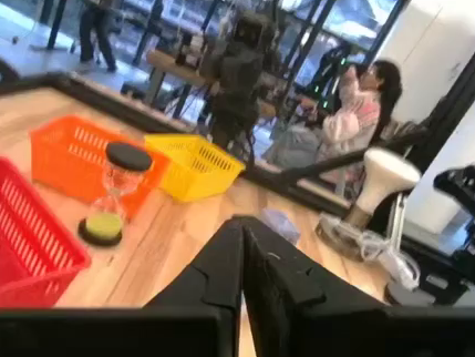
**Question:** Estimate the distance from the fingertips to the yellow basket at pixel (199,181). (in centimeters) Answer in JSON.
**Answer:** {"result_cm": 39.5}

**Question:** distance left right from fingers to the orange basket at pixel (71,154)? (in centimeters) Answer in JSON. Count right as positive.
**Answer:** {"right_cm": -16.3}

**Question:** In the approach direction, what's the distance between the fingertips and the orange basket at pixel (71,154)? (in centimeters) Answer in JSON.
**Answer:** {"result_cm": 27.5}

